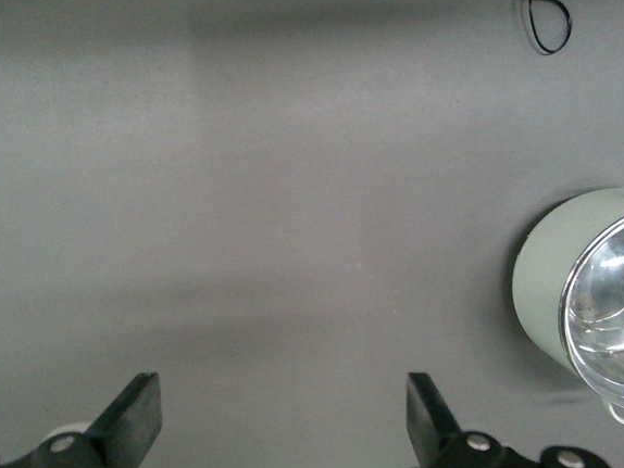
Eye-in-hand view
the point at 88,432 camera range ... 11.5cm
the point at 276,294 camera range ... 59.4cm
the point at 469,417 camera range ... 63.4cm
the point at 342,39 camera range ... 53.2cm
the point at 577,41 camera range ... 53.6cm
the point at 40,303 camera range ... 59.4cm
